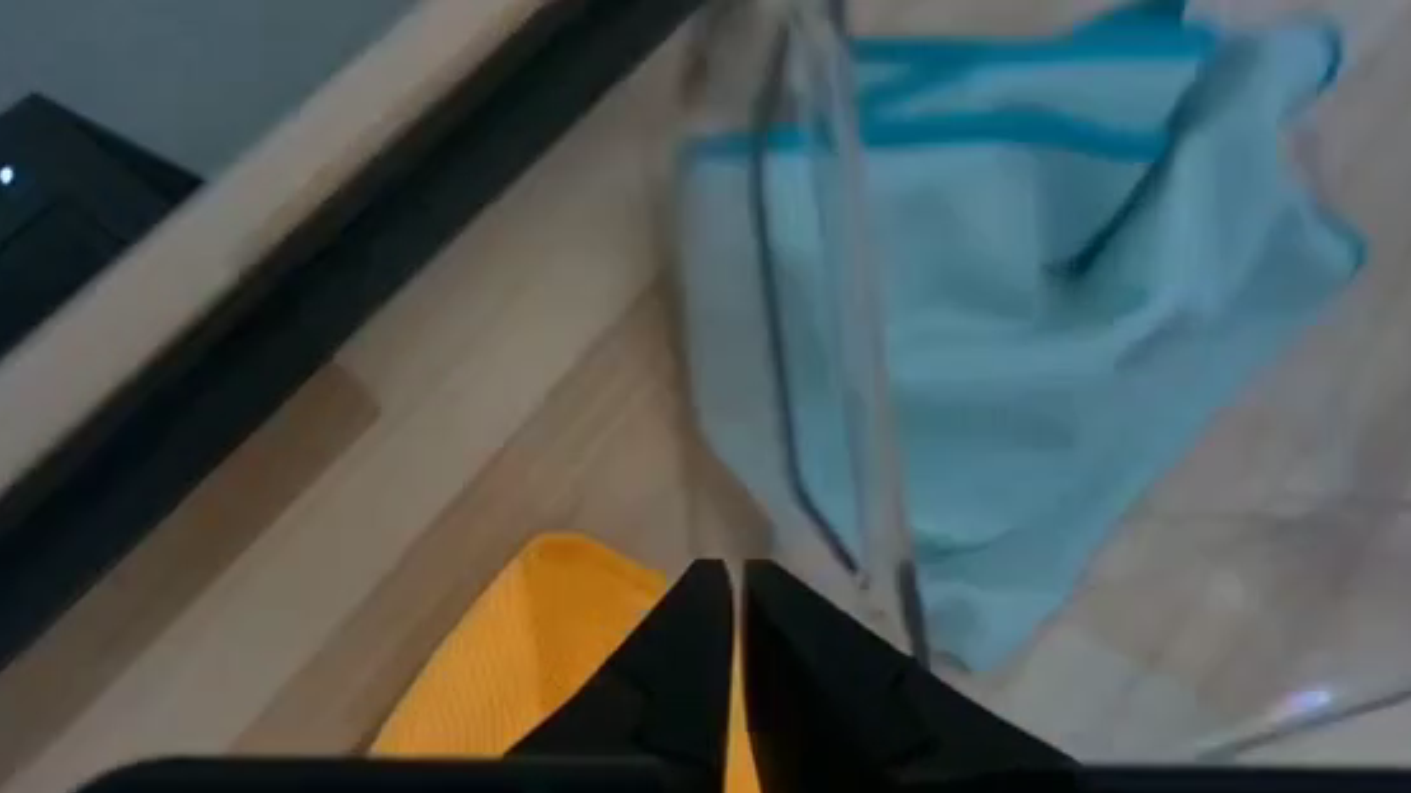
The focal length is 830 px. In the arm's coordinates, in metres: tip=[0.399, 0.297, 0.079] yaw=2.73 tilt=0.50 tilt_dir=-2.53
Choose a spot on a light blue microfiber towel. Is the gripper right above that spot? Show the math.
Light blue microfiber towel: pixel (1114, 255)
Spot straight below the gripper: (618, 575)
Gap right in the image: about 0.130 m
Gap up in the image: about 0.082 m
Image right, in the arm's axes = (cos(yaw), sin(yaw)) = (cos(2.73), sin(2.73)) = (-0.916, 0.400)
Image up, in the arm's axes = (-sin(yaw), cos(yaw)) = (-0.400, -0.916)
Move = gap right * image right + gap up * image up = 0.130 * (-0.916, 0.400) + 0.082 * (-0.400, -0.916) = (-0.152, -0.023) m
Goal = tip + move = (0.399, 0.297) + (-0.152, -0.023) = (0.247, 0.274) m
Distance to move = sqrt((-0.152)^2 + (-0.023)^2) = 0.154 m
Lined up (within 0.02 m)? 0.154 >= 0.02, so no
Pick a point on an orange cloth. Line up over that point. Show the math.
Orange cloth: pixel (560, 608)
Spot straight below the gripper: (618, 575)
Gap right in the image: about -0.014 m
Gap up in the image: about -0.007 m
Image right, in the arm's axes = (cos(yaw), sin(yaw)) = (cos(2.73), sin(2.73)) = (-0.916, 0.400)
Image up, in the arm's axes = (-sin(yaw), cos(yaw)) = (-0.400, -0.916)
Move = gap right * image right + gap up * image up = -0.014 * (-0.916, 0.400) + (-0.007) * (-0.400, -0.916) = (0.016, 0.001) m
Goal = tip + move = (0.399, 0.297) + (0.016, 0.001) = (0.415, 0.298) m
Distance to move = sqrt(0.016^2 + 0.001^2) = 0.016 m
Already lined up (within 0.02 m)? 0.016 < 0.02, so yes
